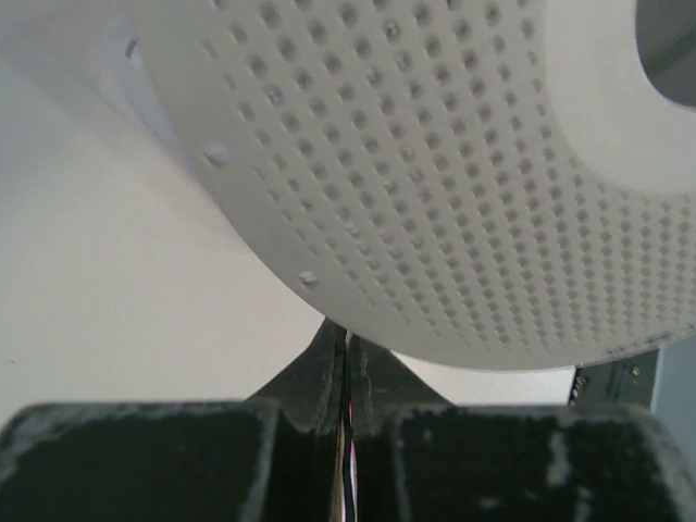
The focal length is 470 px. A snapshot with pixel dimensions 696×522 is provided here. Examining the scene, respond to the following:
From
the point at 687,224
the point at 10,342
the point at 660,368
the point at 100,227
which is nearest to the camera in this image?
the point at 687,224

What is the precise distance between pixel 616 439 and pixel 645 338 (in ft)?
0.350

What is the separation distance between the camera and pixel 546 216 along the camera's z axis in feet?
0.283

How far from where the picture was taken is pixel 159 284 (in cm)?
29.6

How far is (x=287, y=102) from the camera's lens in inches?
2.65

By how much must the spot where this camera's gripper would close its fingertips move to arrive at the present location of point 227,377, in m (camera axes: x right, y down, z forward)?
(-0.078, 0.057, 0.154)

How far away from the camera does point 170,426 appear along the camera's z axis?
1.29 inches

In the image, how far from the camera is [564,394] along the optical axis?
45.7 cm

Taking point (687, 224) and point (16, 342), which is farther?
point (16, 342)

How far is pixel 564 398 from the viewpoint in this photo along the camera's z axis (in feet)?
1.497

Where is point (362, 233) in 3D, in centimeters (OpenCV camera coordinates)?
(0.3, -0.5, 8.2)

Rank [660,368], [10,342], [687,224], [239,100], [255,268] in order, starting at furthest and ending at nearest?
[660,368] > [255,268] > [10,342] > [687,224] > [239,100]

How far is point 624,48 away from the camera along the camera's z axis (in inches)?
2.84

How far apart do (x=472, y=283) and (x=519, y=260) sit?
0.40 inches

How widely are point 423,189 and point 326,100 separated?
0.073 ft

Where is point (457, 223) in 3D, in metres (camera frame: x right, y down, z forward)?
(0.020, -0.007, 0.084)

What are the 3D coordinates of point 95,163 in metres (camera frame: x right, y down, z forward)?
(-0.158, -0.061, 0.292)

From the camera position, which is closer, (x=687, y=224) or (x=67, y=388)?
(x=687, y=224)

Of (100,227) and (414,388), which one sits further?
(100,227)

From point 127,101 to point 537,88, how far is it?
30.6 cm

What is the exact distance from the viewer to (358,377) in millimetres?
90

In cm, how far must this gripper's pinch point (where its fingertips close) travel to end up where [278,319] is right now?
18.8

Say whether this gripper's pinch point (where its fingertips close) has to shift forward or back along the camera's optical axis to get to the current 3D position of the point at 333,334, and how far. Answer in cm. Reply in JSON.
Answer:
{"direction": "back", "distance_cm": 3.2}

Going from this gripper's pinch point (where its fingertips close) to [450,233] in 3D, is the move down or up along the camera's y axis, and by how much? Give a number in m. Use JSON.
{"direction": "up", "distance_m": 0.023}

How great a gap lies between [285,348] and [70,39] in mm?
246

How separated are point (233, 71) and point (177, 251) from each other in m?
0.260

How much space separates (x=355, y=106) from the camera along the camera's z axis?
0.069 m
